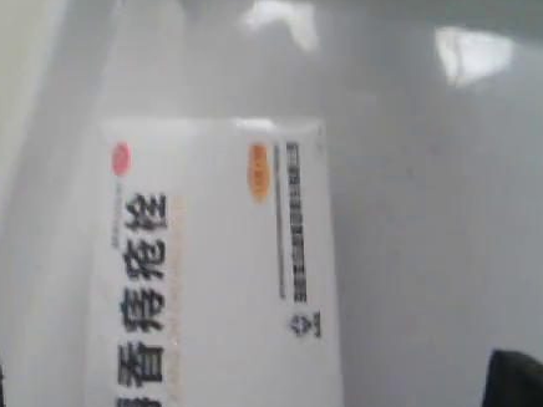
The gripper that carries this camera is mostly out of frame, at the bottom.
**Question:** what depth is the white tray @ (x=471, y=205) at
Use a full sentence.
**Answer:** In this image, the depth of the white tray @ (x=471, y=205) is roughly 0.185m.

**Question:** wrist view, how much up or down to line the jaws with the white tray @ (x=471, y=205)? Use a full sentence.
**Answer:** For the arm to point straight at the white tray @ (x=471, y=205), its up/down shift in the gripper's own frame is 0.013m up.

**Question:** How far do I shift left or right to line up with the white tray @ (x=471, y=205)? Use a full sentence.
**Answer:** The arm's lateral step to align the jaws with the white tray @ (x=471, y=205) is 0.067m right.

